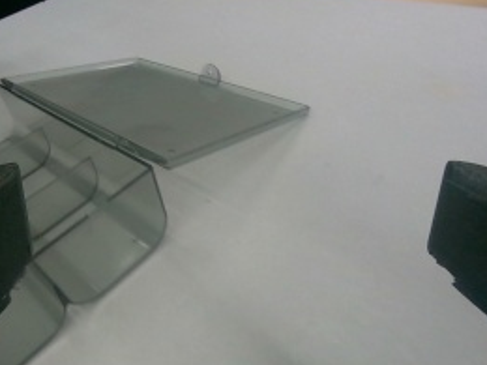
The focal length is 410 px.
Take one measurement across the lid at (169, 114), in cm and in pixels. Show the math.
Physical span ≈ 15.3 cm
Edge pixels: (29, 100), (273, 125)
Span in pixels = √((273 - 29)² + (125 - 100)²) = 245 px
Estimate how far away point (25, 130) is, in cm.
29.3
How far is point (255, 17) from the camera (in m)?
0.41
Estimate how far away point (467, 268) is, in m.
0.08
